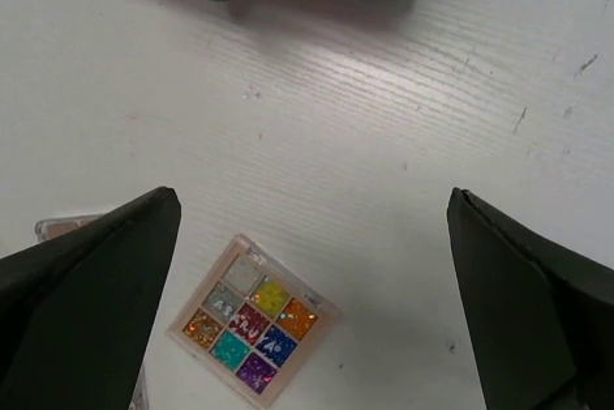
### Quick one: depth of the multicolour palette at (253, 321)?
[A] 49.3 cm [B] 16.0 cm [C] 28.0 cm [D] 9.1 cm
C

### For a 3 cm opening, is the multicolour palette at (253, 321) narrow enough?
[A] No [B] Yes
A

